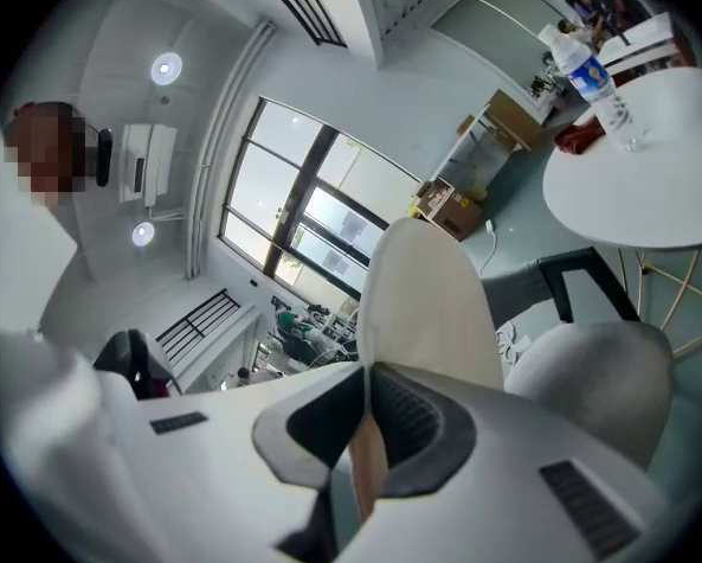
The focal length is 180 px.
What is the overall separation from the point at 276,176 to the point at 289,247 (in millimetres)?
1431

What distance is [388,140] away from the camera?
209.7cm

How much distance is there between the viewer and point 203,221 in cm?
338.9

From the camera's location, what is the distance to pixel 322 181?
9.603 feet

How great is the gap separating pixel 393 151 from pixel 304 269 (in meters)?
2.746

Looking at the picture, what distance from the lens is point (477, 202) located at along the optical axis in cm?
186.8

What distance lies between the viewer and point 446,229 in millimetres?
1861

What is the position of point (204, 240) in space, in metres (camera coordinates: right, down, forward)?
(-3.619, -0.982, 3.720)

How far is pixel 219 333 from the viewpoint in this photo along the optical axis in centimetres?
344.8

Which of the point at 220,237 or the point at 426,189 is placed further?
the point at 220,237

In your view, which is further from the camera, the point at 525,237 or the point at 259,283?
the point at 259,283

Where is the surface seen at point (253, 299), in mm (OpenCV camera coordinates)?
(-2359, 436, 4110)

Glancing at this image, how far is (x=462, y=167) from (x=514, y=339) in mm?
2202

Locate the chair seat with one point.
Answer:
[597, 382]

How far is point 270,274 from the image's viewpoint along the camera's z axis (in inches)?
156.40

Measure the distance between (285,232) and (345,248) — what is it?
125.3cm

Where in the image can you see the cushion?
(425,298)

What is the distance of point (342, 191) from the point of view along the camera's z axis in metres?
2.936

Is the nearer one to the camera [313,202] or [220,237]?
[313,202]
